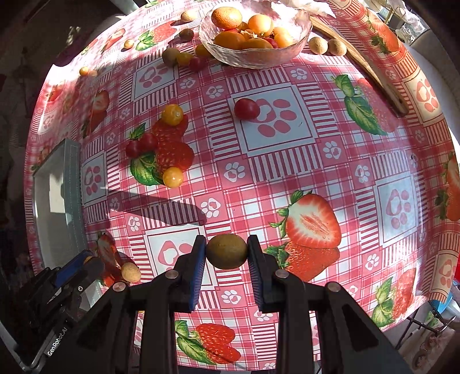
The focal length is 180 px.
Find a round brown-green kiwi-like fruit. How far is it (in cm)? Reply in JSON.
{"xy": [226, 251], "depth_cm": 10.9}
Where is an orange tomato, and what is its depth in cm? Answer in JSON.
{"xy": [173, 113], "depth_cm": 16.3}
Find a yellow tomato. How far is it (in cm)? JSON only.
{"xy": [173, 175], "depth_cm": 16.3}
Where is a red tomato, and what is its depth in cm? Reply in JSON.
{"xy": [246, 108], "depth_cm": 14.8}
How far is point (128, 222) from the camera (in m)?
0.193
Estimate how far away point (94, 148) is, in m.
0.213
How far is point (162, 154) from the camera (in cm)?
18.5
